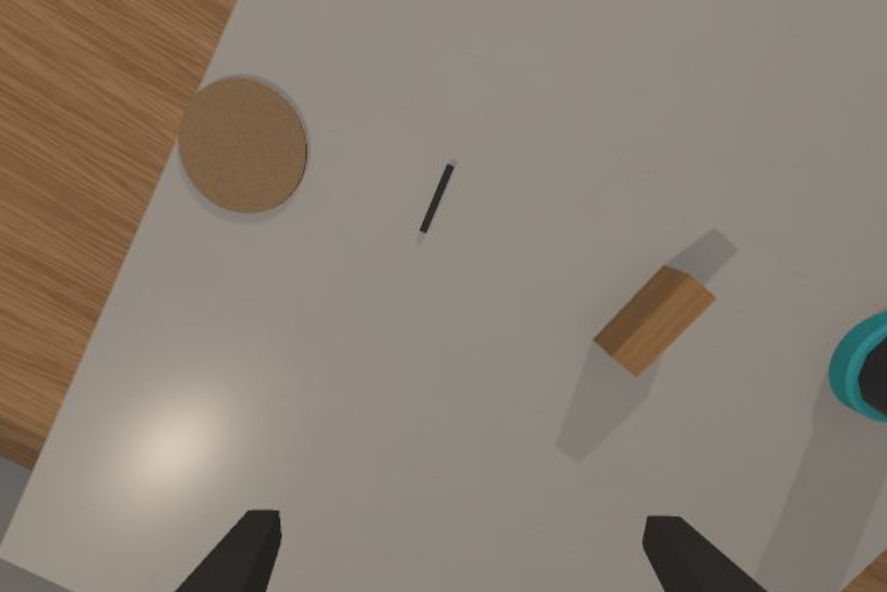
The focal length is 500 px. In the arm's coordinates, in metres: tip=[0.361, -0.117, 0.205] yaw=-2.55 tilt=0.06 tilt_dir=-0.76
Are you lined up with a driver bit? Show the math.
Driver bit: pixel (436, 198)
Where the gripper would land: (435, 278)
Offset right in the picture ≈ 0.000 m
Offset up in the picture ≈ 0.063 m
Picture right, in the arm's axes = (cos(yaw), sin(yaw)) = (cos(-2.55), sin(-2.55)) = (-0.830, -0.558)
Picture up, in the arm's axes = (-sin(yaw), cos(yaw)) = (0.558, -0.830)
Move = offset right × picture right + offset up × picture up = 0.000 × (-0.830, -0.558) + 0.063 × (0.558, -0.830) = (0.035, -0.052) m
Target = tip + move = (0.361, -0.117) + (0.035, -0.052) = (0.396, -0.169) m
Distance to move = √(0.035² + (-0.052)²) = 0.063 m
Lined up (within 0.02 m)? 0.063 ≥ 0.02, so no
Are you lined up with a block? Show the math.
Block: pixel (654, 319)
Where the gripper would land: (435, 278)
Offset right in the picture ≈ 0.158 m
Offset up in the picture ≈ -0.019 m
Picture right, in the arm's axes = (cos(yaw), sin(yaw)) = (cos(-2.55), sin(-2.55)) = (-0.830, -0.558)
Picture up, in the arm's axes = (-sin(yaw), cos(yaw)) = (0.558, -0.830)
Move = offset right × picture right + offset up × picture up = 0.158 × (-0.830, -0.558) + (-0.019) × (0.558, -0.830) = (-0.142, -0.072) m
Target = tip + move = (0.361, -0.117) + (-0.142, -0.072) = (0.219, -0.189) m
Distance to move = √((-0.142)² + (-0.072)²) = 0.159 m
Lined up (within 0.02 m)? 0.159 ≥ 0.02, so no
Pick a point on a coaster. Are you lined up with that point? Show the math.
Coaster: pixel (242, 146)
Where the gripper would land: (435, 278)
Offset right in the picture ≈ -0.145 m
Offset up in the picture ≈ 0.098 m
Picture right, in the arm's axes = (cos(yaw), sin(yaw)) = (cos(-2.55), sin(-2.55)) = (-0.830, -0.558)
Picture up, in the arm's axes = (-sin(yaw), cos(yaw)) = (0.558, -0.830)
Move = offset right × picture right + offset up × picture up = -0.145 × (-0.830, -0.558) + 0.098 × (0.558, -0.830) = (0.175, 0.000) m
Target = tip + move = (0.361, -0.117) + (0.175, 0.000) = (0.536, -0.117) m
Distance to move = √(0.175² + 0.000²) = 0.175 m
Lined up (within 0.02 m)? 0.175 ≥ 0.02, so no
